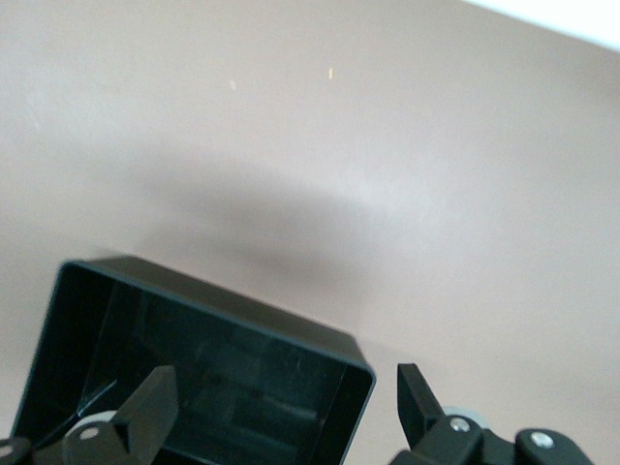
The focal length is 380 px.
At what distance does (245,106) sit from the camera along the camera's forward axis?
1.389ft

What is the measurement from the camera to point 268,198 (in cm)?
43.3

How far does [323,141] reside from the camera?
0.424m

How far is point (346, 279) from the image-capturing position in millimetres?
438

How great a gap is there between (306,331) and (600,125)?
1.285ft

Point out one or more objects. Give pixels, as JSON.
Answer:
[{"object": "box", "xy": [212, 305]}]

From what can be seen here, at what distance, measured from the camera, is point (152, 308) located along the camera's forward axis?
0.453 meters

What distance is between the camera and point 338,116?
1.377 ft

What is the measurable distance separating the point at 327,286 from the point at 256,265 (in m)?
0.088

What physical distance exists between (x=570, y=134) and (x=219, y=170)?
39.4 cm

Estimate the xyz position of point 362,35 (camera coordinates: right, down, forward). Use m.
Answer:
(0.055, -0.219, 0.410)

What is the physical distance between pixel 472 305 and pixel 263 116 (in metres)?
0.324

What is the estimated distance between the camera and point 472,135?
0.415 m

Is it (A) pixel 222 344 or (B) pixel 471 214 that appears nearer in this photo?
(B) pixel 471 214

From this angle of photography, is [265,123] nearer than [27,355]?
Yes

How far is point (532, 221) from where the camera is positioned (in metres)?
0.421

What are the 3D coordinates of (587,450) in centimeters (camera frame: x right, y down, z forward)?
(32.9, 25.9, 44.5)
